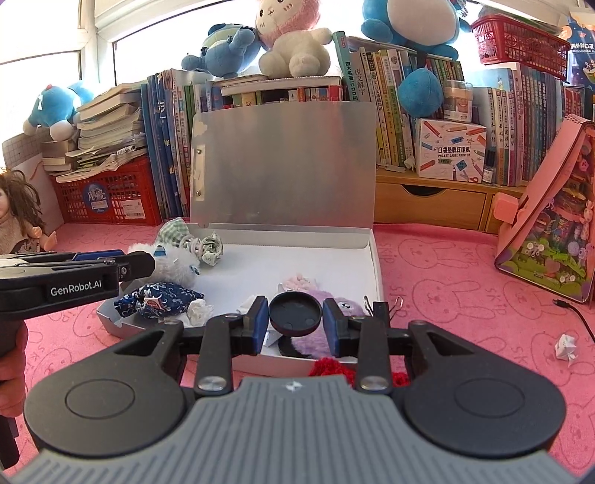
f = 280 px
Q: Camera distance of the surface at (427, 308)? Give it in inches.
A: The camera is 11.1 inches from the surface at (427, 308).
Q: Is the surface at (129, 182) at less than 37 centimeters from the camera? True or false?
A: false
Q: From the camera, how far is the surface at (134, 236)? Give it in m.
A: I'd say 0.472 meters.
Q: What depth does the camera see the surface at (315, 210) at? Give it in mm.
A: Somewhere near 428 millimeters.
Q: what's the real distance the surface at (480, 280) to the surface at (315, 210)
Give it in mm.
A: About 268 millimeters apart.
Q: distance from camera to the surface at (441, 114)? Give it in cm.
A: Approximately 38.6 centimeters.
